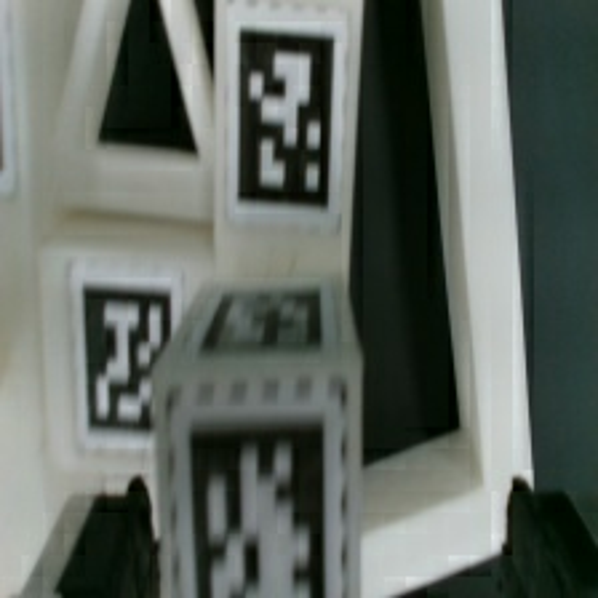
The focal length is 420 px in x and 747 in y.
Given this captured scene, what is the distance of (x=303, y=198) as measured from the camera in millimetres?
91

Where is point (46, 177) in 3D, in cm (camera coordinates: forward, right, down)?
(9.5, -5.8, -1.5)

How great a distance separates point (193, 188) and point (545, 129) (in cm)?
16.0

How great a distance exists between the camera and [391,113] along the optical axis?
18.4cm

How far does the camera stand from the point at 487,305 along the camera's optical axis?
0.550 ft

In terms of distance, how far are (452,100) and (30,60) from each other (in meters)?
0.13

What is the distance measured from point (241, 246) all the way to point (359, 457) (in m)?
0.04

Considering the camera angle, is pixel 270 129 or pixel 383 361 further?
pixel 383 361

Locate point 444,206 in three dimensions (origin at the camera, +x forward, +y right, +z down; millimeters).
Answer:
(184, 61, -21)

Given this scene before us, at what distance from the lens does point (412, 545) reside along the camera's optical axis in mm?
185

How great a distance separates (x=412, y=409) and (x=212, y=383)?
16.3cm

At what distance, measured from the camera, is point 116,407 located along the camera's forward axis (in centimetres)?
9.9

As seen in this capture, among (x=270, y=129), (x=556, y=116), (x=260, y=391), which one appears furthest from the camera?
(x=556, y=116)

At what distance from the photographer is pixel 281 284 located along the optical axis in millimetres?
94

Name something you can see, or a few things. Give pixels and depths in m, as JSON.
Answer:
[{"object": "chair", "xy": [254, 441], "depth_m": 0.062}]

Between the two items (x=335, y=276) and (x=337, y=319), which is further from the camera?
(x=335, y=276)

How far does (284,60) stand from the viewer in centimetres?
8.6

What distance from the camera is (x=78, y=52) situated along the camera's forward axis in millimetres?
95
